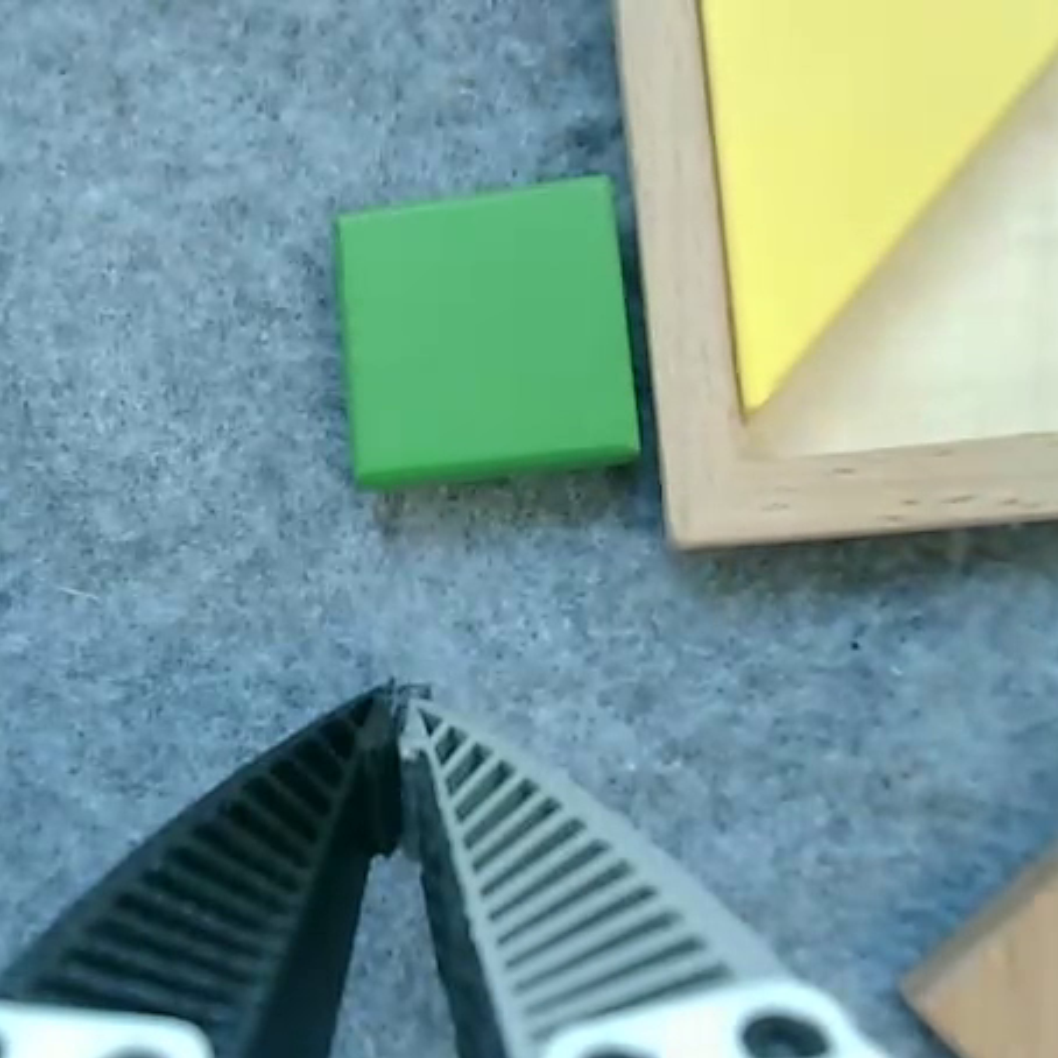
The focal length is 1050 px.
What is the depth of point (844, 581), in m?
0.125
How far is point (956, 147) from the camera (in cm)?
11.9
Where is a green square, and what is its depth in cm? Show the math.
Position in the image: (485, 334)
Endpoints: (476, 194), (504, 474)
Apparent span = √((504 - 476)² + (474 - 194)²) = 281 px
Physical span ≈ 3.4 cm
Depth = focal length × physical span / apparent span = 1050 × 3.4 / 281 = 12.7 cm
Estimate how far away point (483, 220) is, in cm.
12.5
